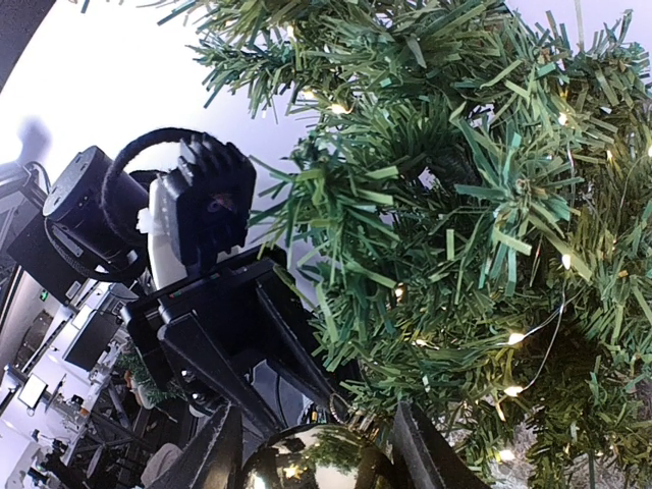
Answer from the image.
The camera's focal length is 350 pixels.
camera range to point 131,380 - 78 centimetres
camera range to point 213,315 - 17 centimetres
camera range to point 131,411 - 308 centimetres
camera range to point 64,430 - 239 centimetres
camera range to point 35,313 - 438 centimetres
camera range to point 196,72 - 59 centimetres
